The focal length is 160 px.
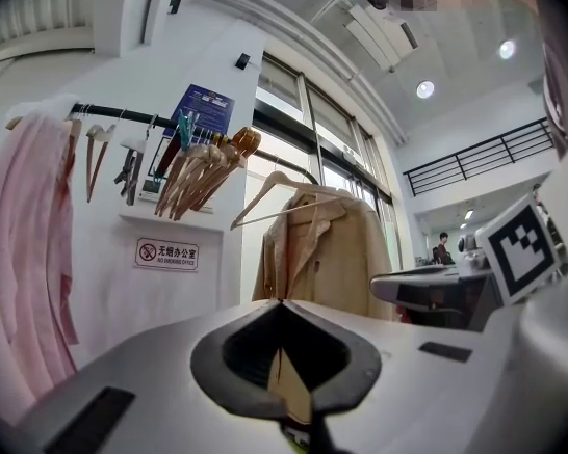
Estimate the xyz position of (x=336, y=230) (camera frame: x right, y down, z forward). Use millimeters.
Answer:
(147, 9, 429)

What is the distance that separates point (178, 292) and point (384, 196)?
11.620ft

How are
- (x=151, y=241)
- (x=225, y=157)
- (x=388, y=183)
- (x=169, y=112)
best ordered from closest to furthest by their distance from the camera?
(x=225, y=157) < (x=151, y=241) < (x=169, y=112) < (x=388, y=183)

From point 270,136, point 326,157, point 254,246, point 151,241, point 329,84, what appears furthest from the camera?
point 329,84

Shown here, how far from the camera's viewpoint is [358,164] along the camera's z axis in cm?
225.2

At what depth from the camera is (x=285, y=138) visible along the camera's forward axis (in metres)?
1.585

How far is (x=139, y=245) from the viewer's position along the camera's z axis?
47.3cm

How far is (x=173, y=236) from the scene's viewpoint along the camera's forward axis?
55.4 centimetres

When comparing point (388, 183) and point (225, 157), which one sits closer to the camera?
point (225, 157)

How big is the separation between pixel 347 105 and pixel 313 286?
13.426ft

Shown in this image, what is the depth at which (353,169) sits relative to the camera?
214.9 cm

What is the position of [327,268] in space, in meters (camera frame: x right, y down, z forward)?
(0.118, 0.114, 0.416)

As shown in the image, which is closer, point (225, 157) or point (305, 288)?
point (225, 157)

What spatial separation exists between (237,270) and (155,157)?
616 millimetres

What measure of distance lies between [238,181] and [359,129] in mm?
3866

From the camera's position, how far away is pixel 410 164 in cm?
369.9

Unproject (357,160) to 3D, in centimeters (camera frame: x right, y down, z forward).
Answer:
(121.8, -109.5, 234.6)

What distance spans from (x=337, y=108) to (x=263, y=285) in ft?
12.892

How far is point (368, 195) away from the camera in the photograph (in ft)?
8.425

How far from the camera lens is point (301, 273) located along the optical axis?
43.6 centimetres

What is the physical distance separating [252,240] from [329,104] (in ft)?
11.210

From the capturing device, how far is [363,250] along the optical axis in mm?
356
